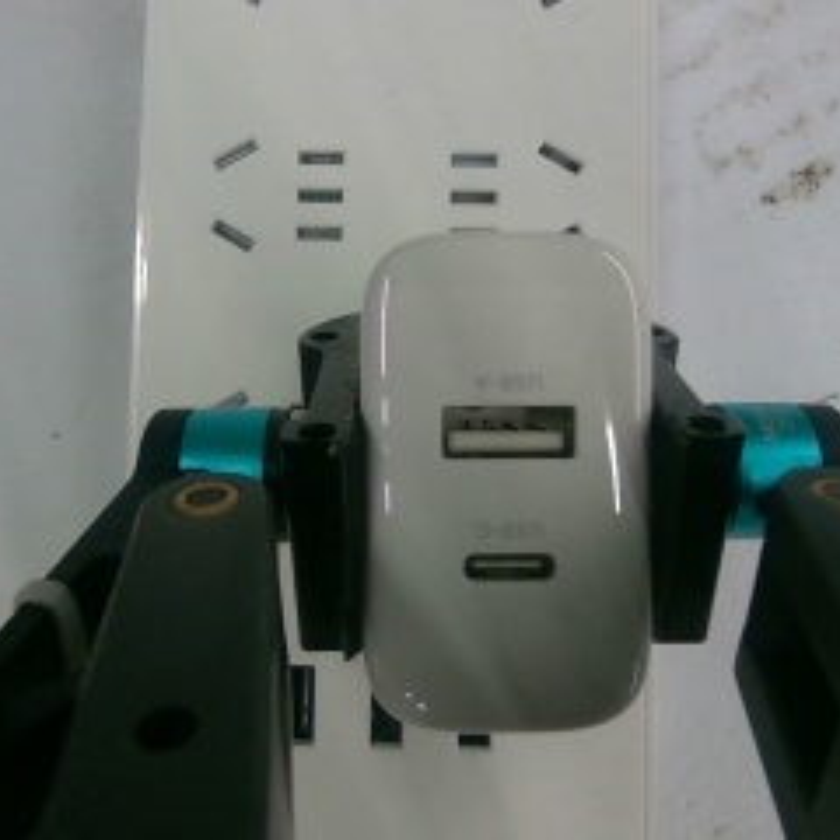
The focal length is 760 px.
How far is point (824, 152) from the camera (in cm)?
15.4
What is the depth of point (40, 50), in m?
0.16
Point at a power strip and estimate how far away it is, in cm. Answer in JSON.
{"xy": [372, 124], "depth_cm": 12.6}
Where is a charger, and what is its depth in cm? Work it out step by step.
Pixel: (505, 369)
Opposite edges: (505, 236), (505, 729)
Apparent size = 729 − 236 = 493 px
True size ≈ 5.7 cm
Distance = focal length × true size / apparent size = 760 × 5.7 / 493 = 8.8 cm
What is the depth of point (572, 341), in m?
0.09
